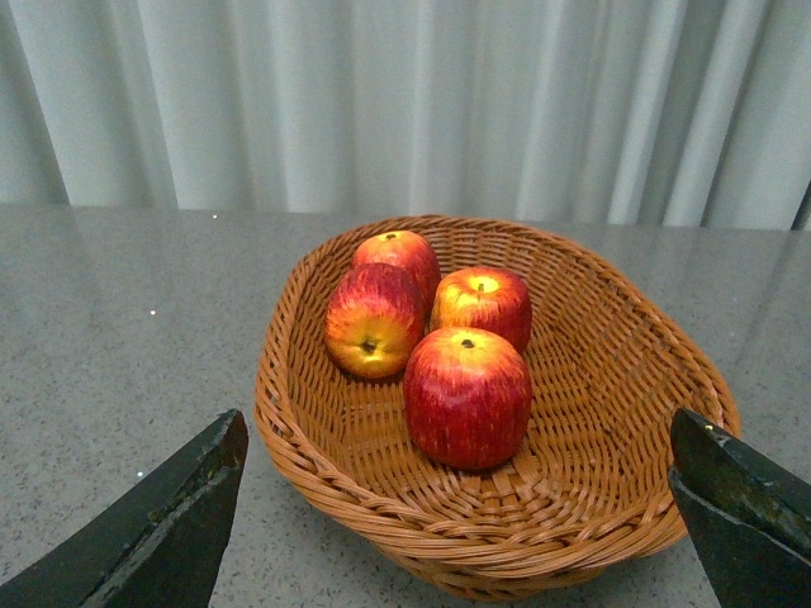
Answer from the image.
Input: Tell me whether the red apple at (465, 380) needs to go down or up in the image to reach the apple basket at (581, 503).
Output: Down
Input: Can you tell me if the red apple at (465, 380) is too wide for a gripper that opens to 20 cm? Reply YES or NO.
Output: NO
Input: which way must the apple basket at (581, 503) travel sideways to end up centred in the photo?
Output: Left
